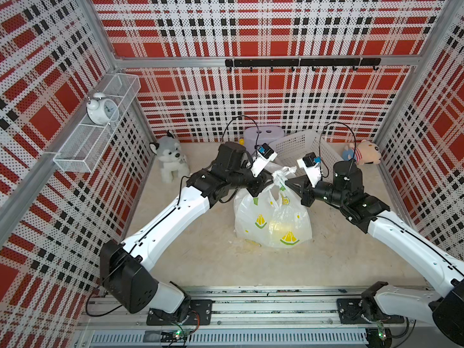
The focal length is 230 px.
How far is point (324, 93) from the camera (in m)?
1.065
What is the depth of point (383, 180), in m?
1.109
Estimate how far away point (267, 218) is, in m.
0.832
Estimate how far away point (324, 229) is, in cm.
93.1
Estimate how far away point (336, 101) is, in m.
1.099
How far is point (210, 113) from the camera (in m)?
1.146
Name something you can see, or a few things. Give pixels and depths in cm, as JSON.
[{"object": "grey husky plush toy", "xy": [174, 163], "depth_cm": 101.4}]
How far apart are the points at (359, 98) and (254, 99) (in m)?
0.484
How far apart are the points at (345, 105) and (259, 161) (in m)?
0.686
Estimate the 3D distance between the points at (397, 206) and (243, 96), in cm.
84.2
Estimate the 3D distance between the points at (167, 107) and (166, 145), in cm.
24.0
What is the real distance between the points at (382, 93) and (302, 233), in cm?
72.6
